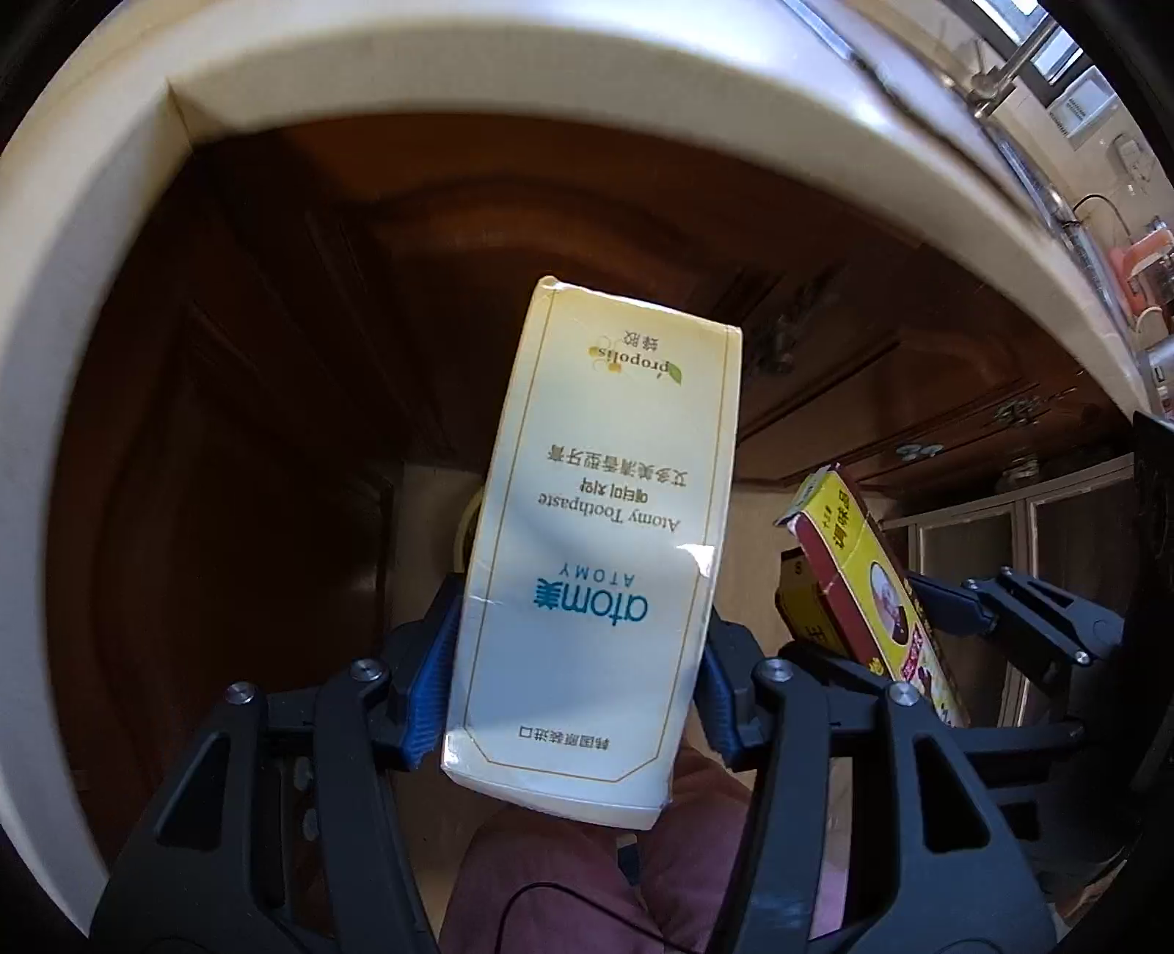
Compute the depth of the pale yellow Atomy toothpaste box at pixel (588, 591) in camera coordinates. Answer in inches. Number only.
3.6
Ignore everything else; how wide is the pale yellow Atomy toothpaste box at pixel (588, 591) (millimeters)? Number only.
51
